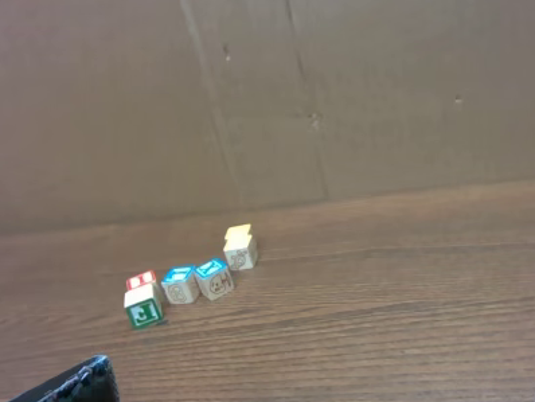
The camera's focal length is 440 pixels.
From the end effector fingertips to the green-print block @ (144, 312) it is 16.0 in.
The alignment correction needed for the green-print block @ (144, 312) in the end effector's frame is 7.4 in to the left and 8.0 in down.
